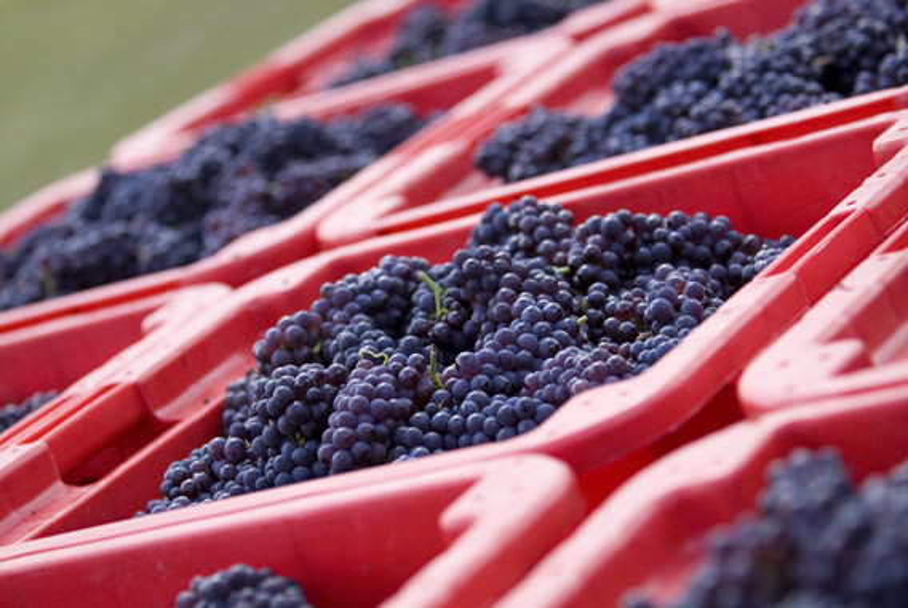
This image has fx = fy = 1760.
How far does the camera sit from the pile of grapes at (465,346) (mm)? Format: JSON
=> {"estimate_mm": 1183}
